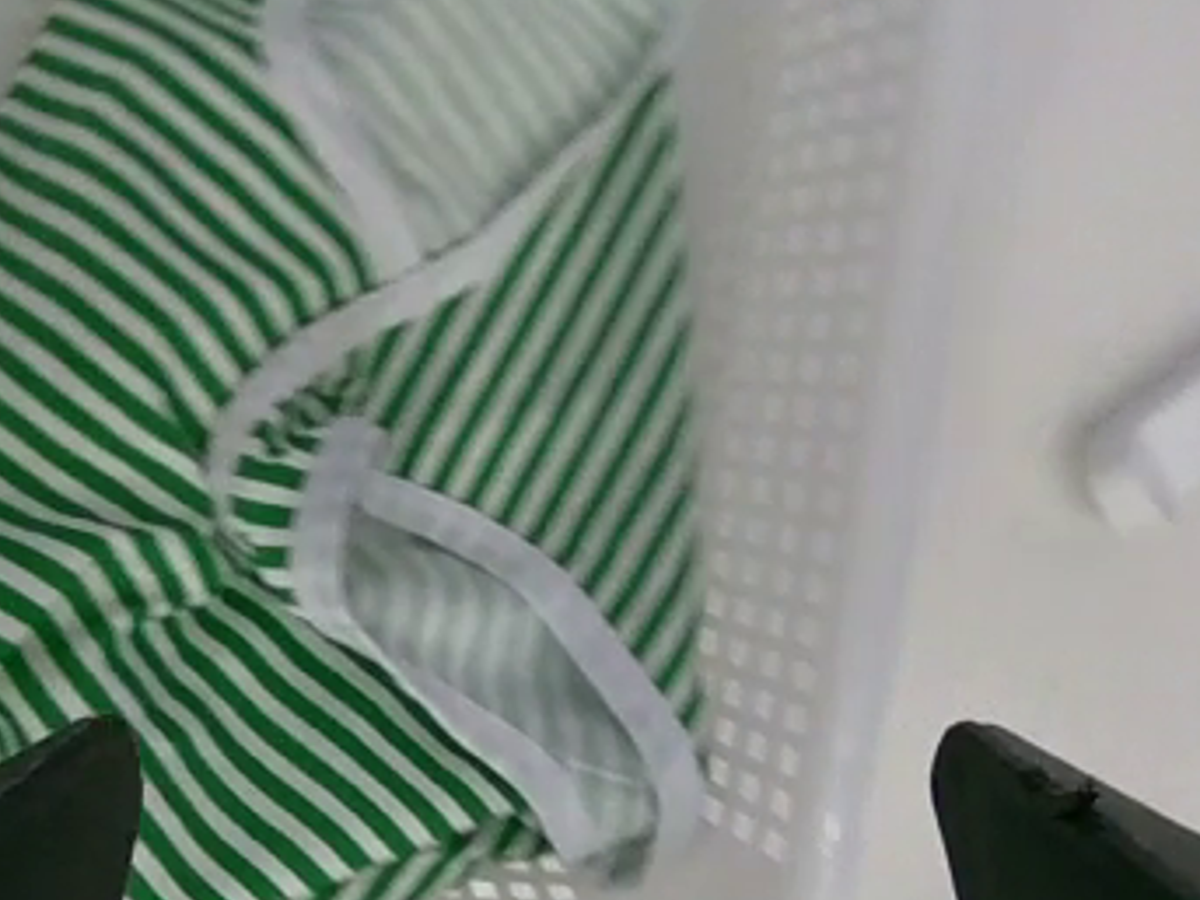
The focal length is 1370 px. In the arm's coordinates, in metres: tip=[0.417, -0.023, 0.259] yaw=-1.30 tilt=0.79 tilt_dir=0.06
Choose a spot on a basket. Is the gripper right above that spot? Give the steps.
Basket: pixel (841, 313)
Spot straight below the gripper: (390, 577)
Gap right in the image ≈ 0.102 m
Gap up in the image ≈ 0.063 m
Image right, in the arm's axes = (cos(yaw), sin(yaw)) = (cos(-1.30), sin(-1.30)) = (0.267, -0.964)
Image up, in the arm's axes = (-sin(yaw), cos(yaw)) = (0.964, 0.267)
Move = gap right * image right + gap up * image up = 0.102 * (0.267, -0.964) + 0.063 * (0.964, 0.267) = (0.088, -0.082) m
New position = tip + move = (0.417, -0.023) + (0.088, -0.082) = (0.505, -0.105) m
Distance to move = sqrt(0.088^2 + (-0.082)^2) = 0.120 m
Lined up (within 0.02 m)? 0.120 >= 0.02, so no
